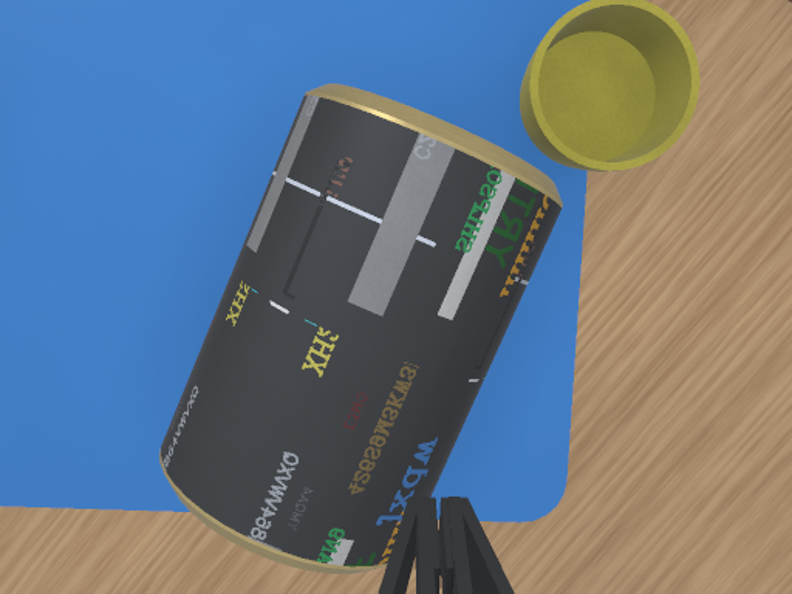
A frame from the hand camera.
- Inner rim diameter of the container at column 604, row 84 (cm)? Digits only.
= 4
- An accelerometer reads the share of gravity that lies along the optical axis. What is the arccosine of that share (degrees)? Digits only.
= 7
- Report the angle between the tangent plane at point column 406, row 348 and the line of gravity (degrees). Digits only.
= 72
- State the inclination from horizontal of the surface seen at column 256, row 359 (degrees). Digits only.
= 32
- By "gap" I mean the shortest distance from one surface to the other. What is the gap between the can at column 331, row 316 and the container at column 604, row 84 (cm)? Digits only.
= 1
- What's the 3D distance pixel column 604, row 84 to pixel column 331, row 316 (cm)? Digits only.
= 12
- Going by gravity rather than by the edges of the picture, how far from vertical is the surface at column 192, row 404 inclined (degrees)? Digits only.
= 32
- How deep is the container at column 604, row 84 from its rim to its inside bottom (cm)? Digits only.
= 2
